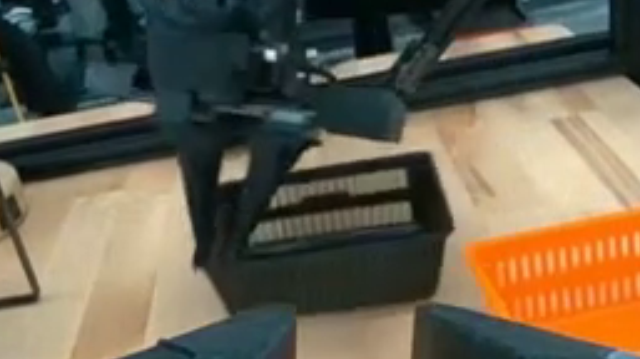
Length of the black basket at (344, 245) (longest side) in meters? 0.129 meters
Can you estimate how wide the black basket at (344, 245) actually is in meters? 0.087 meters
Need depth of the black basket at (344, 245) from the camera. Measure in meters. 0.479 meters
